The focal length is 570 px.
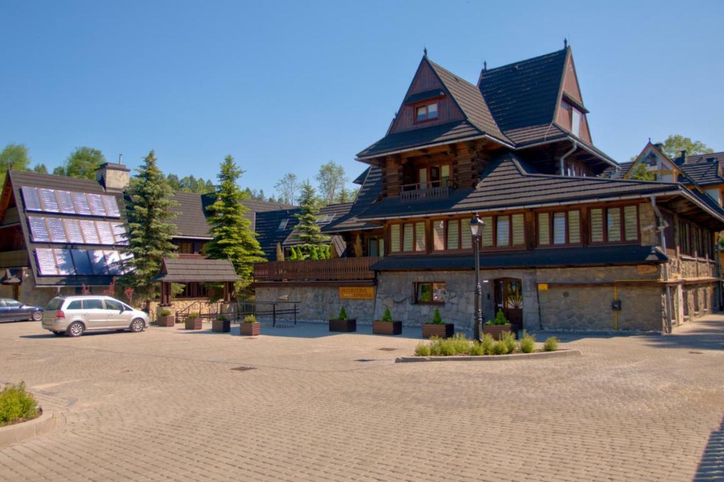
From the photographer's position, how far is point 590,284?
74.1ft

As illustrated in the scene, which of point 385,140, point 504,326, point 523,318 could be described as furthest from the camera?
point 385,140

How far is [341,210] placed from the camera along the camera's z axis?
4253cm

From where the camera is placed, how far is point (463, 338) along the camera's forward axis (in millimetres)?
17905

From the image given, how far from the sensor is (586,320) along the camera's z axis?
2298 centimetres

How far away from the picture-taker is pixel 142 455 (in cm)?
766

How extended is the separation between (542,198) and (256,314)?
18.4 metres

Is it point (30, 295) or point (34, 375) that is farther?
point (30, 295)

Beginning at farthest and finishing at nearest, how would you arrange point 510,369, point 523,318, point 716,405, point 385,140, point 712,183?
point 712,183 > point 385,140 > point 523,318 > point 510,369 > point 716,405

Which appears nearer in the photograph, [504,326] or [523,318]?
[504,326]

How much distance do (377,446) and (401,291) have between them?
823 inches

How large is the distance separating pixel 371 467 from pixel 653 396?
21.4 feet

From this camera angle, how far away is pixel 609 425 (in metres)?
8.60

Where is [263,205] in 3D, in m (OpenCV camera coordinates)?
(-10.12, -3.63, 58.30)

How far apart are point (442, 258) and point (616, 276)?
7966mm

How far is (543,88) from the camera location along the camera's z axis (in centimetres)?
3135

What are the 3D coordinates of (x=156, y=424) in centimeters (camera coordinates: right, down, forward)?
(-339, 303, 933)

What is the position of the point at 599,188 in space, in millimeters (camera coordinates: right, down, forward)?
(9425, -2072, 22651)

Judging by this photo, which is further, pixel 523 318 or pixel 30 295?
pixel 30 295

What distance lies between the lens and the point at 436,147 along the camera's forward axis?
92.9ft

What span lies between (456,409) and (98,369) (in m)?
10.3

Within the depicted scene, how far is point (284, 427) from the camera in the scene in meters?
8.89

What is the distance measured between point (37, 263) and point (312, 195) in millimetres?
19213
